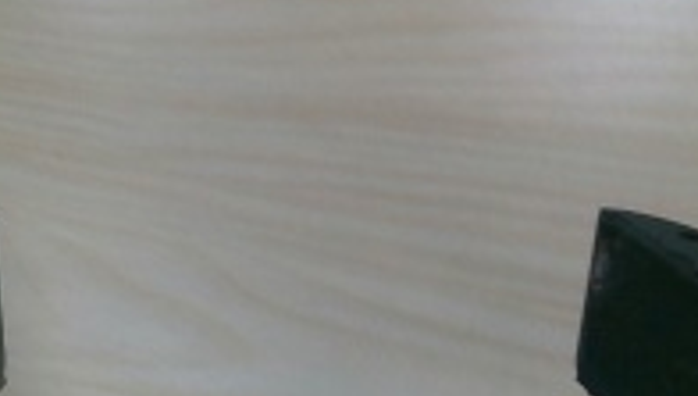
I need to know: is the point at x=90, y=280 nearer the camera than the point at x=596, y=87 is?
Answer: Yes.
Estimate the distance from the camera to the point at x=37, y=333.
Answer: 20.8cm.
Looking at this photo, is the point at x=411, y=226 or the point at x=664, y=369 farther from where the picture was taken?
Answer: The point at x=411, y=226.
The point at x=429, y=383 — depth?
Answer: 20.4cm.
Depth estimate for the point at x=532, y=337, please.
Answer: 21.2cm.
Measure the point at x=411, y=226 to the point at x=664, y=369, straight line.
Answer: 13.8cm.
